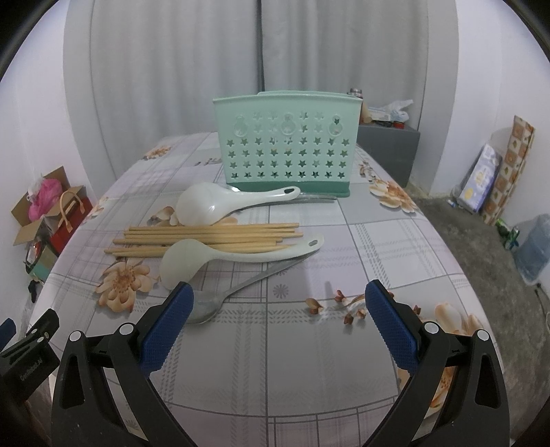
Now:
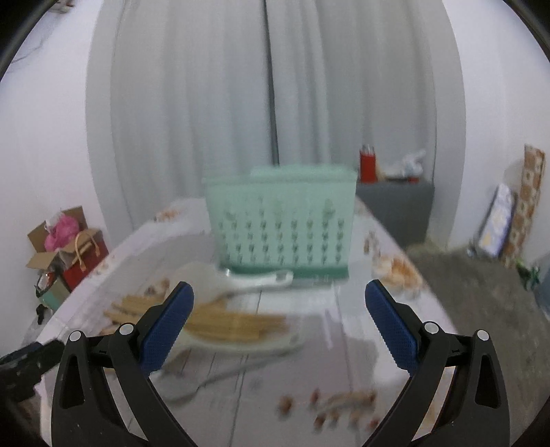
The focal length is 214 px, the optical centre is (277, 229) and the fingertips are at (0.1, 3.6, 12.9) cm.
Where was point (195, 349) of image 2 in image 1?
[213, 262]
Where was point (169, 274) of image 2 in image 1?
[172, 202]
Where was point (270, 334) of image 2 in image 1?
[286, 240]
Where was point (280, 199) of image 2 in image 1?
[289, 116]
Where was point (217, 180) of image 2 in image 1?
[226, 98]
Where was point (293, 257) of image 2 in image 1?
[300, 172]
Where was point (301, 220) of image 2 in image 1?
[309, 137]
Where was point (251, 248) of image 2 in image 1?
[259, 164]
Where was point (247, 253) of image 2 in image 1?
[255, 169]
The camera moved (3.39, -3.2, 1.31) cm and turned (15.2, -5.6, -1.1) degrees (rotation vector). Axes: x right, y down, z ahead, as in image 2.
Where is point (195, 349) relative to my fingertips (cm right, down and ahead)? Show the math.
Same point in image 1: (213, 262)
Lens distortion: too large to triangulate
Depth by eye ~ 16.6 cm
Right of the camera ~ -7.6 cm
Down from the camera ~ 11.2 cm
From the fingertips = (right, down, depth) - fingertips = (-7.6, 11.2, 16.6) - (0.1, 3.6, 12.9) = (-7.7, 7.6, 3.7) cm
Between the fingers? no
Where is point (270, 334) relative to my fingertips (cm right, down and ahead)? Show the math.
Same point in image 1: (286, 240)
Lens distortion: small
With the camera's turn undone = (286, 240) rotated by (-15.2, 5.6, 1.1) degrees = (307, 300)
Disparity in x = 307 - 270 = 37 px
Pixels from centre = 307 - 277 = 30 px
Depth = (focal length * move right - pixels from centre * move ahead) / disparity = (214 * 3.39 - 30 * 1.31) / 37 = (725.46 - 39.3) / 37 = 686.16 / 37 = 18.5 cm
Right of the camera ~ -0.7 cm
Down from the camera ~ 9.9 cm
From the fingertips = (right, down, depth) - fingertips = (-0.7, 9.9, 18.5) - (0.1, 3.6, 12.9) = (-0.8, 6.3, 5.6) cm
Between the fingers? no
